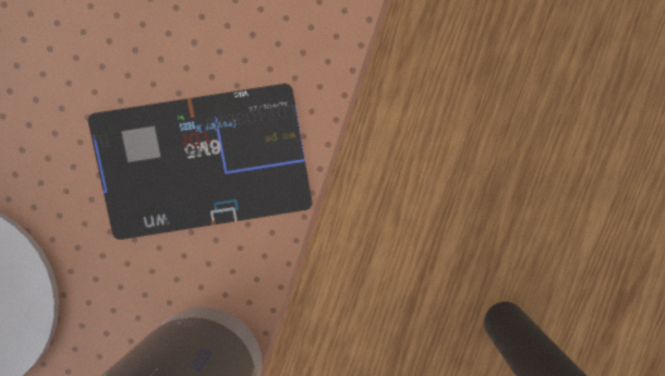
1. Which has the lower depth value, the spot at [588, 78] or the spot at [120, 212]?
The spot at [120, 212].
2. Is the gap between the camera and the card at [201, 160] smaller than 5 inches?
no
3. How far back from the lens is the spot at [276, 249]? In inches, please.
Roughly 9.6 inches.
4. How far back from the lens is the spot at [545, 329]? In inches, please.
I'd estimate 45.1 inches.
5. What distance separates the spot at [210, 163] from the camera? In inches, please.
9.5 inches from the camera.
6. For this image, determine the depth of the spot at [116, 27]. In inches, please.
Approximately 9.5 inches.
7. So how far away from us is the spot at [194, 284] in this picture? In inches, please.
Its depth is about 9.7 inches.
